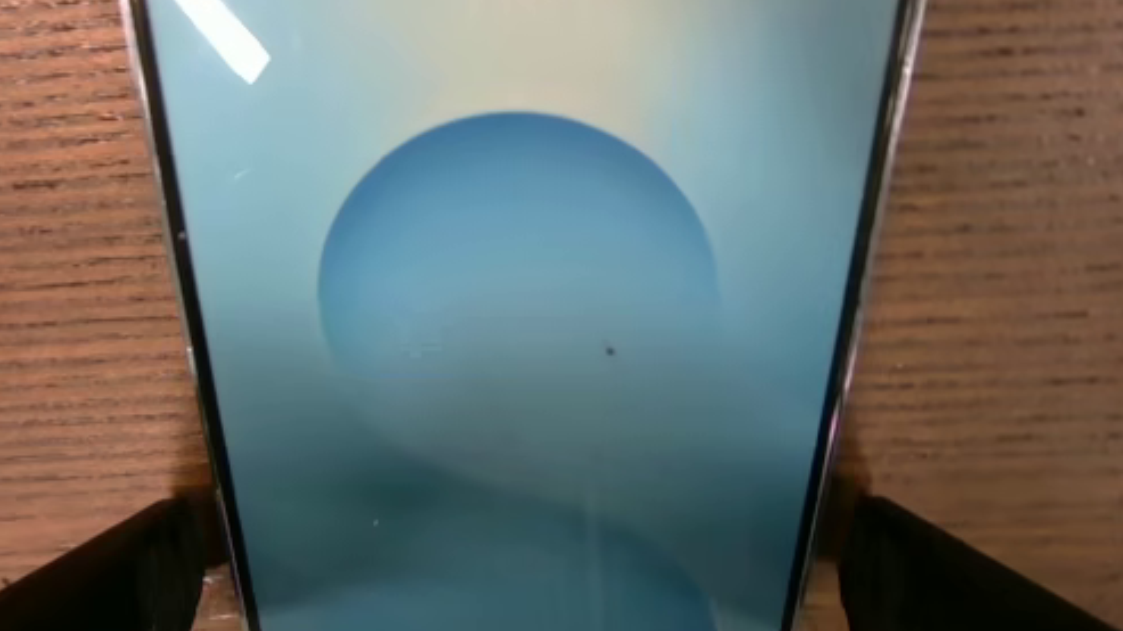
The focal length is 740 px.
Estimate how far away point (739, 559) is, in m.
0.10
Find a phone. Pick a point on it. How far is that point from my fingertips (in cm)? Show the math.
Where the fingertips would meet: at (520, 536), depth ≈ 9.5 cm
Phone: at (522, 78), depth ≈ 7.6 cm
Ahead = object depth − fingertip depth = 7.6 − 9.5 = -1.9 cm
Right of the fingertips ≈ 0.0 cm
Down from the fingertips ≈ -5.4 cm
Total distance = √(ahead² + right² + down²) = √((-1.9)² + 0.0² + (-5.4)²) = 5.7 cm
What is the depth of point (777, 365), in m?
0.09
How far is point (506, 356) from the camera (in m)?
0.09
